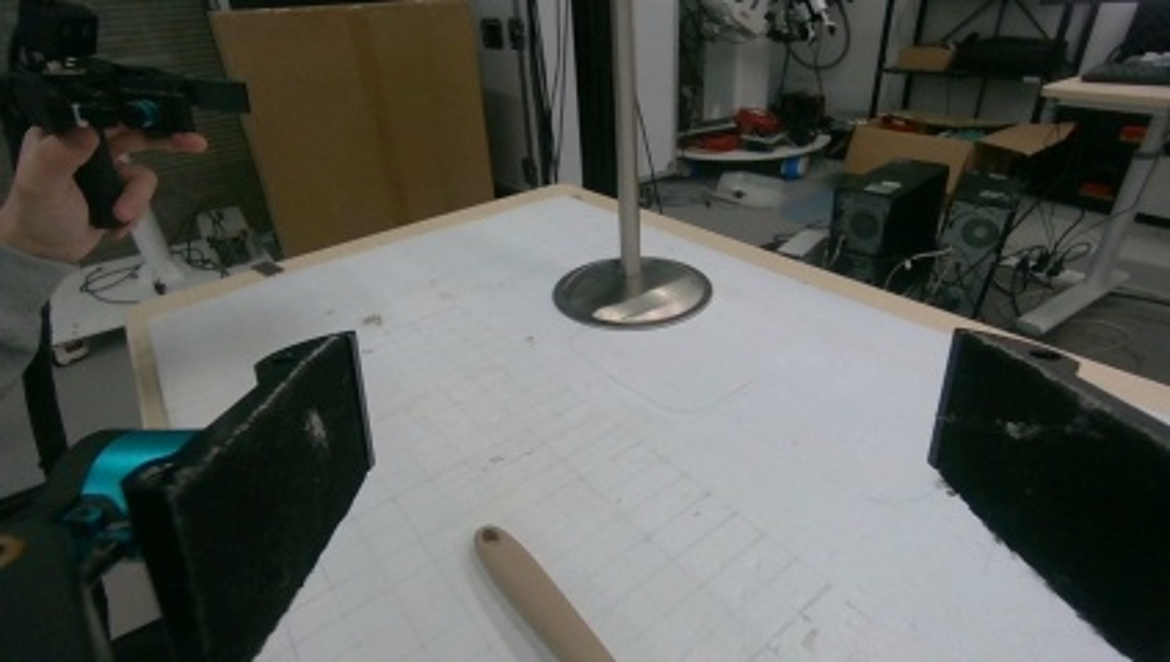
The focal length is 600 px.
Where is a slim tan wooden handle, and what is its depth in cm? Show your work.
Pixel: (525, 586)
Opposite edges: (519, 615), (556, 586)
Size in the image = sqrt((556 - 519)^2 + (615 - 586)^2) = 47 px
Physical size: about 2.1 cm
Depth = focal length * physical size / size in the image = 600 * 2.1 / 47 = 26.8 cm
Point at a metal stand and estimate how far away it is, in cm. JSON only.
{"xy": [630, 293], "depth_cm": 54.5}
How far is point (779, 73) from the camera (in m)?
3.50
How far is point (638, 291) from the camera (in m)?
0.55
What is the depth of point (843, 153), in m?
3.17
